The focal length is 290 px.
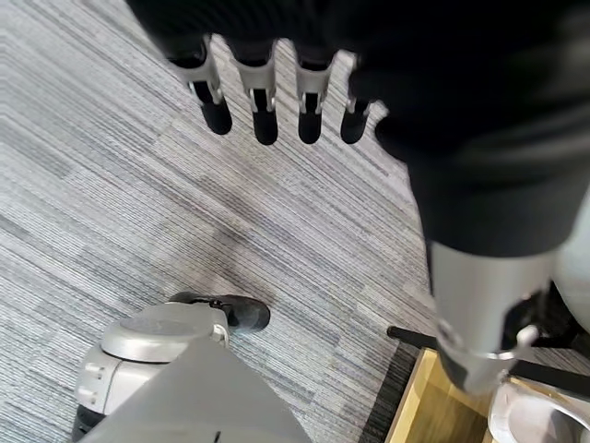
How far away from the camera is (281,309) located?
602 millimetres

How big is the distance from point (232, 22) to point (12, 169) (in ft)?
2.063

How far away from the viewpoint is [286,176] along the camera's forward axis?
2.104 feet

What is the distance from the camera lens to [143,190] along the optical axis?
548 mm

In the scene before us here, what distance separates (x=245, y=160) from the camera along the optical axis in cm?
61.6

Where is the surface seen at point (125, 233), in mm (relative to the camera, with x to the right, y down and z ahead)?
(-319, -5, 530)

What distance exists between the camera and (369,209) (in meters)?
0.706

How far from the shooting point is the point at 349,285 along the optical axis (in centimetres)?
66.3

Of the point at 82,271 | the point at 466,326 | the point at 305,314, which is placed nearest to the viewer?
the point at 466,326

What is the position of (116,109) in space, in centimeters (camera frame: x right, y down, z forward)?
(-34.8, -24.1, 55.2)

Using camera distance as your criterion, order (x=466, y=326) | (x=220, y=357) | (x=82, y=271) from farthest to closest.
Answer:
(x=82, y=271)
(x=220, y=357)
(x=466, y=326)

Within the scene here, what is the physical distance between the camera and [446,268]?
66 mm

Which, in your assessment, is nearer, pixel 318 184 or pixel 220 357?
pixel 220 357

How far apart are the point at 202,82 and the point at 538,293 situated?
0.466 feet

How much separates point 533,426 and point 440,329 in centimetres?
51.6

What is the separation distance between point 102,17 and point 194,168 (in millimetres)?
338

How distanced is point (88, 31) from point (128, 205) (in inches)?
13.55

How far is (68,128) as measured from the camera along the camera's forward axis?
524 millimetres

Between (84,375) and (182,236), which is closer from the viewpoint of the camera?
(84,375)

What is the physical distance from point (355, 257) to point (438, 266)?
61.9 centimetres

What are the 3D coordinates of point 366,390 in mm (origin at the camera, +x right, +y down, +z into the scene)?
(145, 341, 644)

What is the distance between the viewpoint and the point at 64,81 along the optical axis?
1.744 feet

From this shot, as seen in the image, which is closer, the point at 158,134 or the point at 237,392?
the point at 237,392
